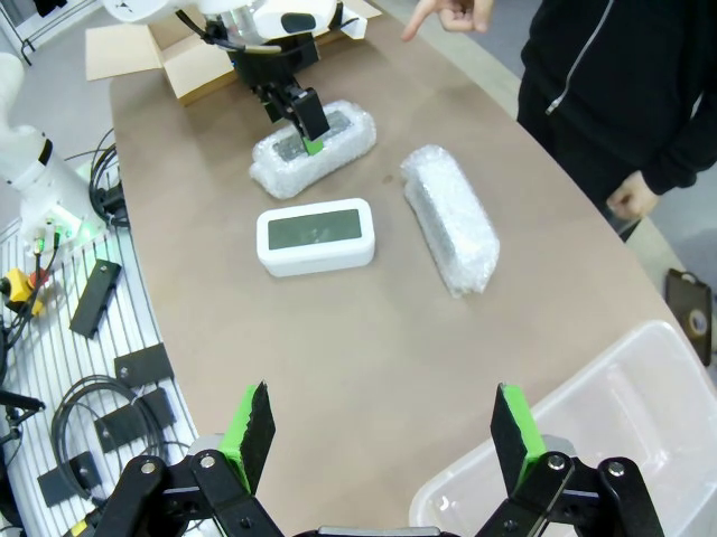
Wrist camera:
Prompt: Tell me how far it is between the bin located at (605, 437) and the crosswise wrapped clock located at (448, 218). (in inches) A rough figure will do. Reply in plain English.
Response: The distance separating the bin located at (605, 437) and the crosswise wrapped clock located at (448, 218) is roughly 11 inches.

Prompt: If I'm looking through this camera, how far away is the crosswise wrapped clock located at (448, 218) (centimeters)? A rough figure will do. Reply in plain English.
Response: The depth of the crosswise wrapped clock located at (448, 218) is 38 centimeters.

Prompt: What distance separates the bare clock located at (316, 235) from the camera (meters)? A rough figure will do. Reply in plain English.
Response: The bare clock located at (316, 235) lies at roughly 0.42 meters from the camera.

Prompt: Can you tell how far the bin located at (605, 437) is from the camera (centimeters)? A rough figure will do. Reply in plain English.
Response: From the viewpoint of this photo, the bin located at (605, 437) is 33 centimeters away.

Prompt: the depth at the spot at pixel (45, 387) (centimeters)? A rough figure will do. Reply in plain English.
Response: The estimated depth of the spot at pixel (45, 387) from the camera is 56 centimeters.

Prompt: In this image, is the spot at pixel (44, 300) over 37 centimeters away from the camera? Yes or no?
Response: Yes

